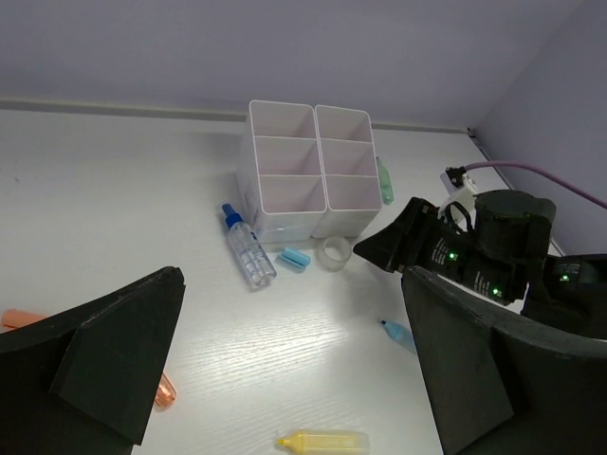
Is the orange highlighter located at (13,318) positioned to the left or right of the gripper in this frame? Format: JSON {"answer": "left"}
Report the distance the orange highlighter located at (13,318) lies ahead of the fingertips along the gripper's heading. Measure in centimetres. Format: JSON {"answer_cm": 7.8}
